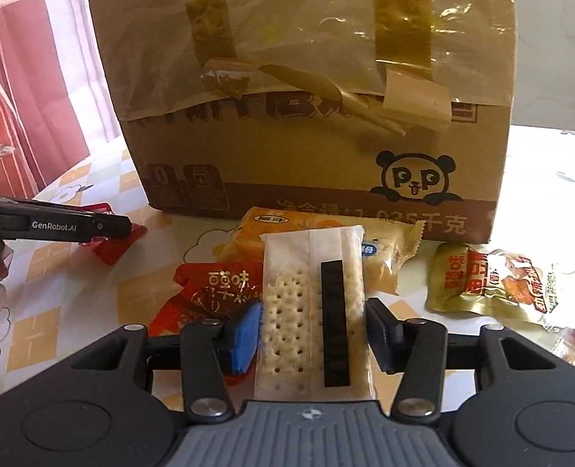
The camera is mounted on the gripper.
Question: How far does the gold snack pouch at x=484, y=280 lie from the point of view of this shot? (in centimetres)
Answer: That's 17.6 centimetres.

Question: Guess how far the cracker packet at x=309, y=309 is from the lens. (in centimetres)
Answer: Its depth is about 13.2 centimetres.

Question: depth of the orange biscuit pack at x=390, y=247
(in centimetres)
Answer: Looks like 18.8 centimetres.

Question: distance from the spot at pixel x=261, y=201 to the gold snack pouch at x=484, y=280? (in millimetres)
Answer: I'd say 160 millimetres.

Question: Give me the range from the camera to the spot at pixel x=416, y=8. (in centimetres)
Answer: I'd say 13.5 centimetres.

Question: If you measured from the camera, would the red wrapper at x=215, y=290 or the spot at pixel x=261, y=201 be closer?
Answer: Going with the red wrapper at x=215, y=290.

